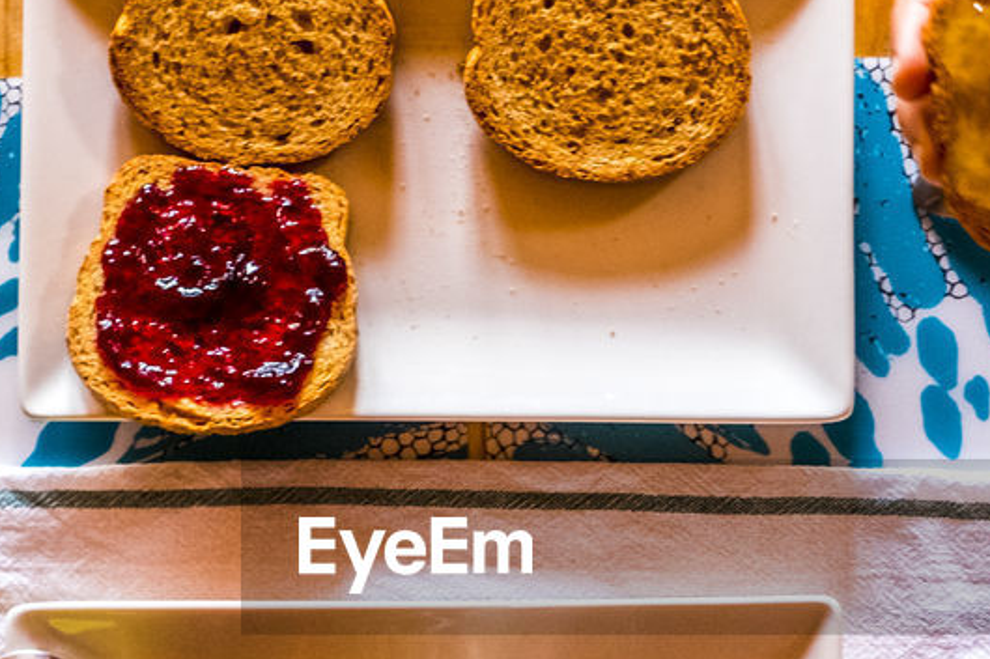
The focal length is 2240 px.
1. Camera distance of the white rectangular plate near x=507, y=226, in centimeters? Answer in a sentence.
It's 78.4 cm away.
